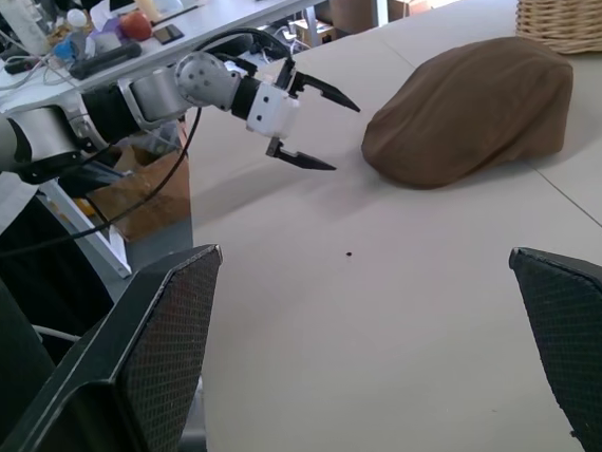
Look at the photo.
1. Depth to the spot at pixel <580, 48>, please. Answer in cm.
Looks like 55.5 cm.
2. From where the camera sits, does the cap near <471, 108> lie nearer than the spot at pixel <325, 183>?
Yes
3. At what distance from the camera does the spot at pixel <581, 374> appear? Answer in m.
About 0.075 m from the camera.
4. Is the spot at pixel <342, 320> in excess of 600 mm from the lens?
No
